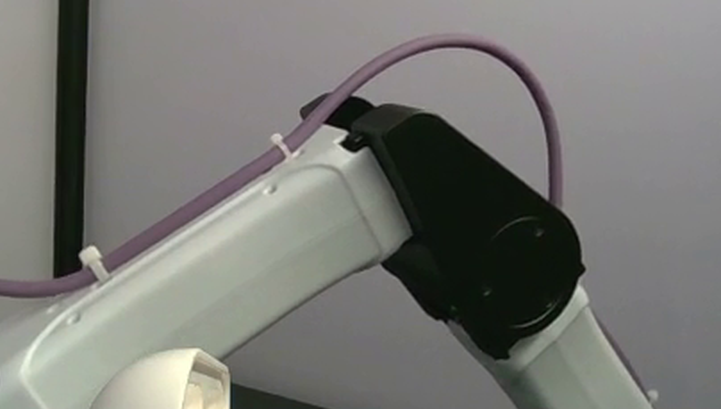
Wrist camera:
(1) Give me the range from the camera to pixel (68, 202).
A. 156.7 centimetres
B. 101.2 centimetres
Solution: B
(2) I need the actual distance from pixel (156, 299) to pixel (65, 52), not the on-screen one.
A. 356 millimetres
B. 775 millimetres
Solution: B
